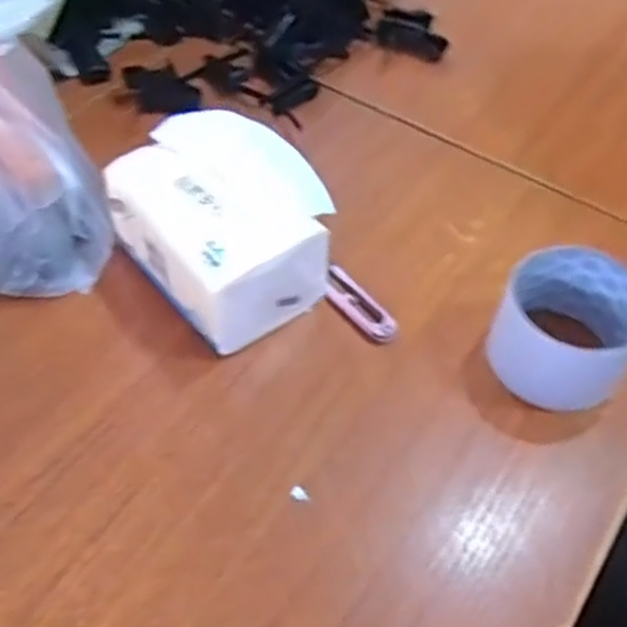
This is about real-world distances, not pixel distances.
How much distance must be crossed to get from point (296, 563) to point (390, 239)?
9.84 inches

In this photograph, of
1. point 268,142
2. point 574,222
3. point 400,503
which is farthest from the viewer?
point 574,222

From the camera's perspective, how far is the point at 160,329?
47.2 centimetres

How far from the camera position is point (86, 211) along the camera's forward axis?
1.580 feet

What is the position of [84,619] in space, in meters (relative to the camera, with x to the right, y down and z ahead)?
(-0.116, 0.155, 0.362)

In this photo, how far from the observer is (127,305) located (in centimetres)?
48.5

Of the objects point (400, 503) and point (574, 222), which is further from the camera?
point (574, 222)

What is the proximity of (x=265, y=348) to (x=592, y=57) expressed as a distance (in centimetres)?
45.3

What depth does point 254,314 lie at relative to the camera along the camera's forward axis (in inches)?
17.76

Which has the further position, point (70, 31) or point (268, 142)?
point (70, 31)

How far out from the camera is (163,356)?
0.461 m

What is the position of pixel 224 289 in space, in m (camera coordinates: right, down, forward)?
(-0.052, -0.014, 0.423)

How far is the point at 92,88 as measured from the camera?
0.630m

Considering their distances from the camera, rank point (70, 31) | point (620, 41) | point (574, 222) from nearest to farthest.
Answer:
point (574, 222), point (70, 31), point (620, 41)

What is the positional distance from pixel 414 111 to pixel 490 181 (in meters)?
0.109

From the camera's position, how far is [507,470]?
43.1cm

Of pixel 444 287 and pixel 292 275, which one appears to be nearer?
pixel 292 275

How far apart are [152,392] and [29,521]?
0.335 ft

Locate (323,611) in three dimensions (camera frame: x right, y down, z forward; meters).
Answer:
(0.005, 0.154, 0.373)

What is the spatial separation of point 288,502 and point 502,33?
20.19 inches

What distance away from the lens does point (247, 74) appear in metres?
0.634

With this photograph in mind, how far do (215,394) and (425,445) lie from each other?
131mm

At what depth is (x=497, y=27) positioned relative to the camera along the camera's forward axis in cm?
70.8
